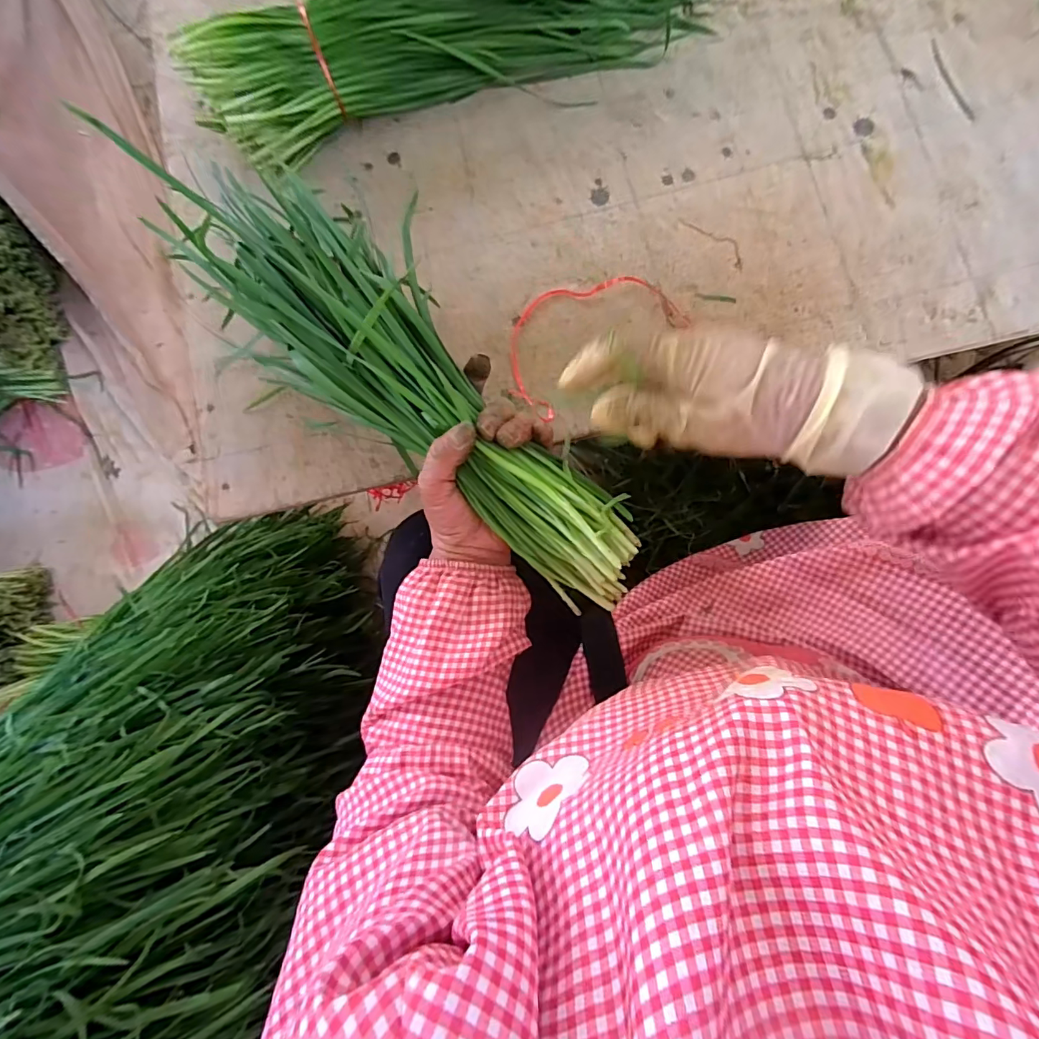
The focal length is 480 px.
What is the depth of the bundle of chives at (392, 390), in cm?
31.8
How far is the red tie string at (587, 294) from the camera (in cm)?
42.9
